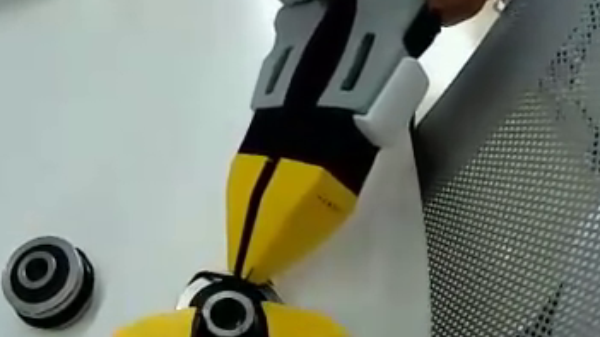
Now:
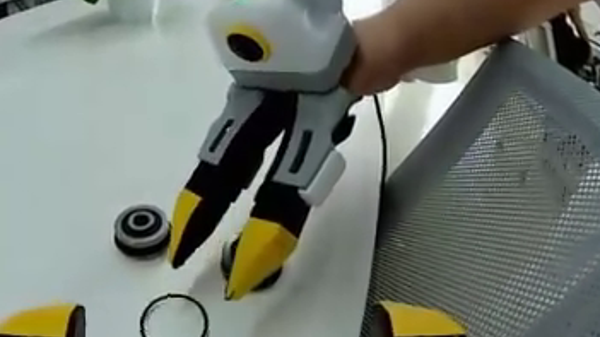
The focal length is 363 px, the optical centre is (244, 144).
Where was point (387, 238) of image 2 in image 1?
[429, 215]
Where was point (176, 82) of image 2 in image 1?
[109, 35]
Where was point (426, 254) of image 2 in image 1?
[508, 248]
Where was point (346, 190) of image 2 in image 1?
hidden
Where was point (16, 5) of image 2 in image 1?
out of view
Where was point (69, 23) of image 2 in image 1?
out of view
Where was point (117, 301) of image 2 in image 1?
out of view
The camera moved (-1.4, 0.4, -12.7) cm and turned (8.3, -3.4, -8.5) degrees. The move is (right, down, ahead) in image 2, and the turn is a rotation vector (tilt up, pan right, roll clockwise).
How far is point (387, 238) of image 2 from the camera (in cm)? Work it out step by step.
Match in image 1: (429, 215)
Lens distortion: too large to triangulate
Depth: about 32.2 cm
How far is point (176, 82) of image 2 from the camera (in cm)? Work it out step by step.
Match in image 1: (109, 35)
Lens distortion: too large to triangulate
Depth: about 53.0 cm
